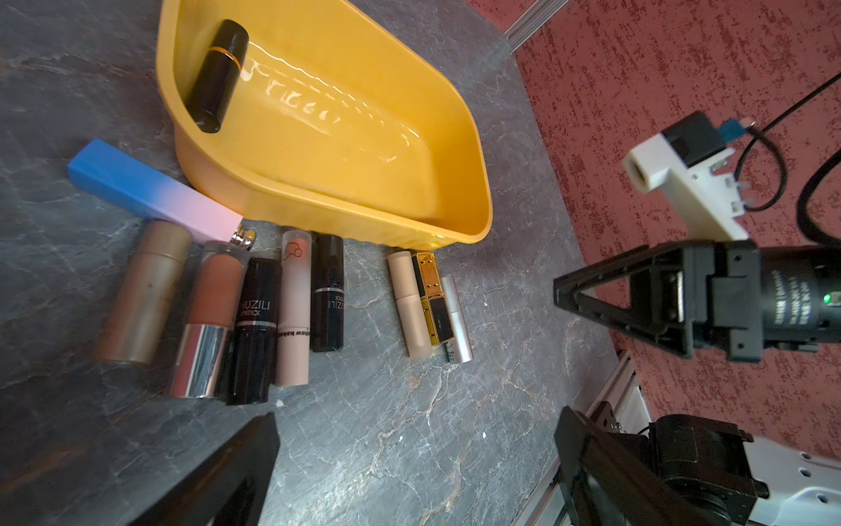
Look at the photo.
sideways alignment to the yellow storage box near (295, 201): Left: 6.5 cm.
the yellow storage box near (295, 201) offset from the fingertips along pointing direction: 9.2 cm.
